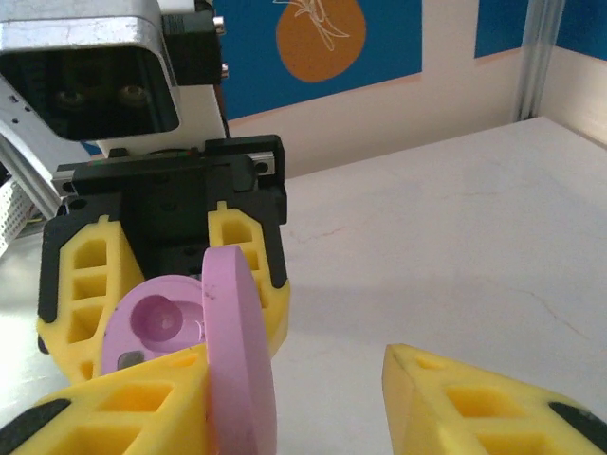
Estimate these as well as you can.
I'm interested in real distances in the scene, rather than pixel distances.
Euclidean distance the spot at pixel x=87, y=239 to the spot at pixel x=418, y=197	574 millimeters
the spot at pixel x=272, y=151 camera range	165 millimeters
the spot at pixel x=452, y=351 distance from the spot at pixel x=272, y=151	347 millimeters
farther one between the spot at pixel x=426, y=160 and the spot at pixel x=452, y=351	The spot at pixel x=426, y=160
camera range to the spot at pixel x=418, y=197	631 millimeters
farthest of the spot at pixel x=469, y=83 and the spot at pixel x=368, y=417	The spot at pixel x=469, y=83
